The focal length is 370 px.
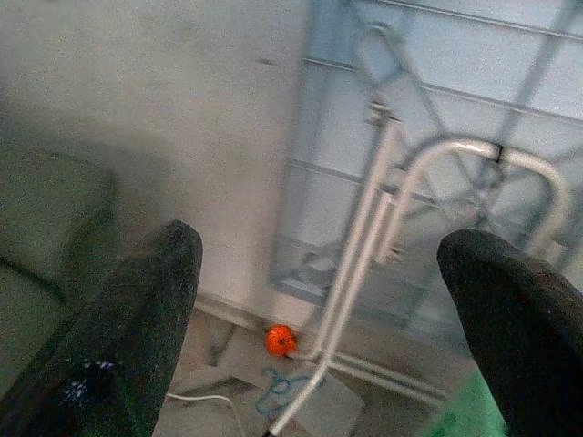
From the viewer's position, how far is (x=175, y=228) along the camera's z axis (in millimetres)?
97

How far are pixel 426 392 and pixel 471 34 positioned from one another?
2.812ft

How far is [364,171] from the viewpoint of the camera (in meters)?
0.779

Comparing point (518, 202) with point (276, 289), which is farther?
point (276, 289)

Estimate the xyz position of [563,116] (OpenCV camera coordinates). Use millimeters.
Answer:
(462, -168, 629)

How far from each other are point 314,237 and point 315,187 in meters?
0.131

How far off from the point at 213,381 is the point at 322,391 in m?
0.304

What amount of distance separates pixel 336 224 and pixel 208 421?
58.9 centimetres

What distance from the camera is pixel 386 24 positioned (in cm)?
64.9

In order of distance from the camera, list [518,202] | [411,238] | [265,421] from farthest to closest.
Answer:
1. [265,421]
2. [411,238]
3. [518,202]

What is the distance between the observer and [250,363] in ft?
3.565

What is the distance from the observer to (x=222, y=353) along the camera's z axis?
3.617ft

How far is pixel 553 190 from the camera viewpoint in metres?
0.669

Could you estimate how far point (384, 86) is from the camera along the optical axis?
68.3 centimetres

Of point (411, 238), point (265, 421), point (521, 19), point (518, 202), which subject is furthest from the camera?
point (265, 421)

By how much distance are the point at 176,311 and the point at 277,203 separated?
3.071 feet

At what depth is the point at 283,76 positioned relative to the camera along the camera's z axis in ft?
2.892

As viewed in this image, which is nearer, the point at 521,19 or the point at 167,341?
the point at 167,341

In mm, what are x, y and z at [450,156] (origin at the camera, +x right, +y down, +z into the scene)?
(300, -111, 701)

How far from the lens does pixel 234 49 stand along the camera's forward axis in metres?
0.891

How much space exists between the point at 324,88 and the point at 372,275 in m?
0.441

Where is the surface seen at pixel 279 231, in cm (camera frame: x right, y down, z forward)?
(-3.5, 4.4, 92.1)

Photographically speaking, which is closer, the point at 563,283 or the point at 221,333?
the point at 563,283
